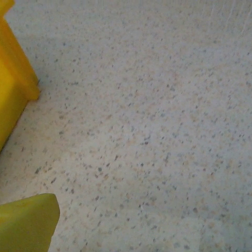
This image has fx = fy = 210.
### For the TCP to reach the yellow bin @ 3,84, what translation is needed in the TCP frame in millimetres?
The fingertips need to go 120 mm left, 33 mm up and 87 mm forward.

